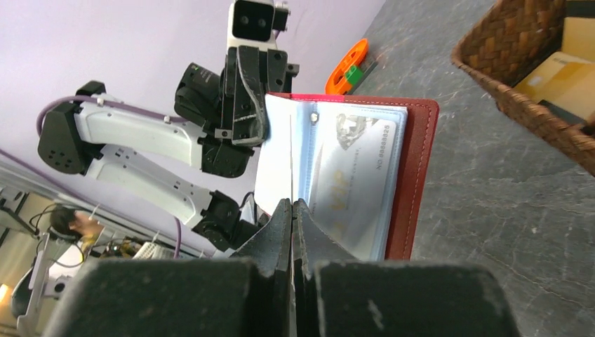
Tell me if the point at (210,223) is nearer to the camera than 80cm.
yes
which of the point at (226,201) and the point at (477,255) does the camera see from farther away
point at (226,201)
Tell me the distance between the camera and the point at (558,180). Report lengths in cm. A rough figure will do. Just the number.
22
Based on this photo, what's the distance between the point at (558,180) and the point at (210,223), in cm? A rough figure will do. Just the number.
48
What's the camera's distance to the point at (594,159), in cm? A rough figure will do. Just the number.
15
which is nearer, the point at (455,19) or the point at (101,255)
point at (455,19)
